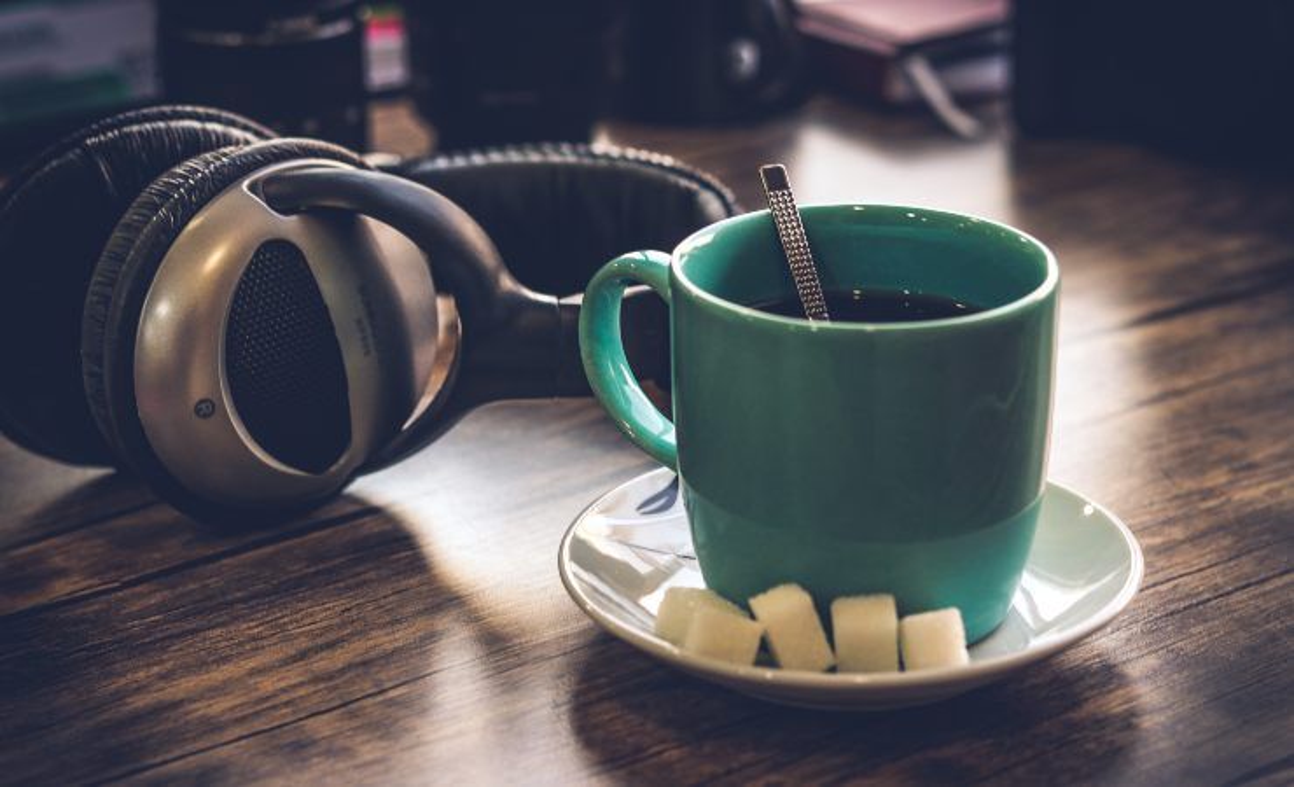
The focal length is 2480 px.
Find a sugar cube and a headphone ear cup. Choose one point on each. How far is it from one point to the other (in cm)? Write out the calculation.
Sugar cube: at (793, 628), depth ~ 58.5 cm
Headphone ear cup: at (133, 291), depth ~ 64.8 cm
Offset across the image ~ 18.7 cm
Depth offset = 64.8 - 58.5 = 6.3 cm
Total distance = sqrt(offset across the image**2 + depth offset**2) = sqrt(18.7**2 + 6.3**2) = 19.7 cm
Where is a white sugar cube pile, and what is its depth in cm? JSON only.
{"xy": [807, 637], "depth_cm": 58.5}
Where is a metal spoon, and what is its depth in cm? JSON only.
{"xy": [794, 240], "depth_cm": 62.7}
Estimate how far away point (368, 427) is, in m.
0.69
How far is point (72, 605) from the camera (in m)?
0.67
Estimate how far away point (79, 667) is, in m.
0.64
